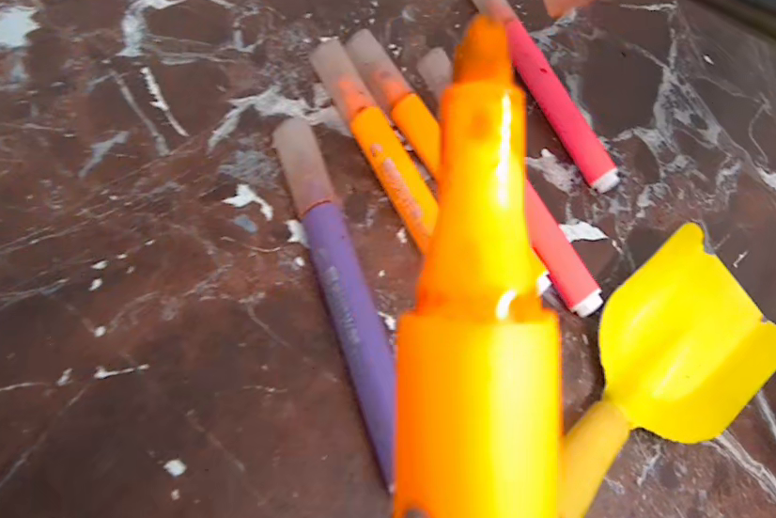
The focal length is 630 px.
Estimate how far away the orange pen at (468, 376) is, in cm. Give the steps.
Physical size ≈ 1.4 cm
Edges: (397, 376), (559, 376)
Apparent size = 559 − 397 = 162 px
Distance from the camera = focal length × physical size ÷ apparent size = 630 × 1.4 ÷ 162 = 5.4 cm
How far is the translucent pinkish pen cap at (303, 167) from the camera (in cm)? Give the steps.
Physical size ≈ 3.6 cm
Edges: (287, 119), (317, 205)
Apparent size = √((317 − 287)² + (205 − 119)²) = 91 px
Distance from the camera = focal length × physical size ÷ apparent size = 630 × 3.6 ÷ 91 = 24.9 cm
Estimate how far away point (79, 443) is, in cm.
17.8
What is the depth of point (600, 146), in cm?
32.0
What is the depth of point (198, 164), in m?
0.235
